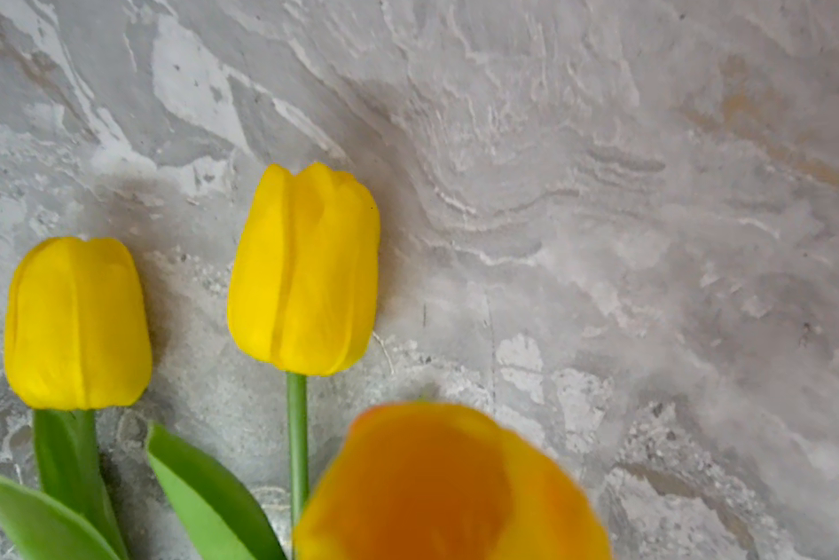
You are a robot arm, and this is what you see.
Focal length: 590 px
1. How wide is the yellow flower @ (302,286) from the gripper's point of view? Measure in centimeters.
about 3 cm
